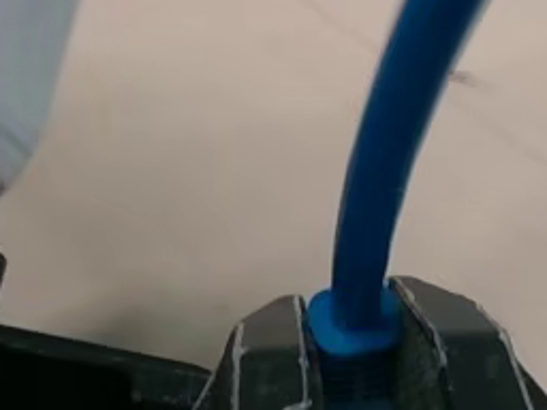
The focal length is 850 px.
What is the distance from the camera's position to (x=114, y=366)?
0.12 meters

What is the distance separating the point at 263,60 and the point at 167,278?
4.18 inches

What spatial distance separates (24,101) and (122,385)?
0.209 ft

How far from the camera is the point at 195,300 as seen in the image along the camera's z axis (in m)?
0.18

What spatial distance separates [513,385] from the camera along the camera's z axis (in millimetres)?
73

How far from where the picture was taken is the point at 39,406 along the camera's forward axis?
125 mm

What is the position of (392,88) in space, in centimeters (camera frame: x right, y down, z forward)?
(1.0, -1.0, 7.1)

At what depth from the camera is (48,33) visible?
0.265 feet

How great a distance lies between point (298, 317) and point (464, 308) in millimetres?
17

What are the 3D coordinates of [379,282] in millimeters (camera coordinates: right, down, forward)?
(11, 8, 85)

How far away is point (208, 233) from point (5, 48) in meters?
0.13

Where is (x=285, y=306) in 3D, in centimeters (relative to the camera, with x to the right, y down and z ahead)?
(0.1, 1.1, 8.8)

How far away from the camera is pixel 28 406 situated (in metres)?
0.12

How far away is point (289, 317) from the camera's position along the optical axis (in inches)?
3.35

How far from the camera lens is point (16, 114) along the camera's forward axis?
0.07 m

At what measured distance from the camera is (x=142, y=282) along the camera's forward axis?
0.18 metres
